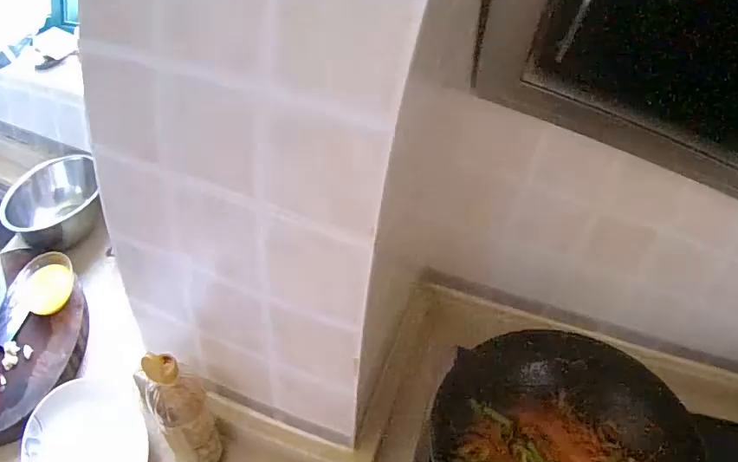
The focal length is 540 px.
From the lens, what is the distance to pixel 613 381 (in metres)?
0.613

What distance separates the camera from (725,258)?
61.8cm

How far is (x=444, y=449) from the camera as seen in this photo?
556 mm

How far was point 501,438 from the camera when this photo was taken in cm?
56.1

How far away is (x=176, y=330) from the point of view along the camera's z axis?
1.967ft

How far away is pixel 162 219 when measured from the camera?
1.549 feet

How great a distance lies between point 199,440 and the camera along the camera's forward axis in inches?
21.40
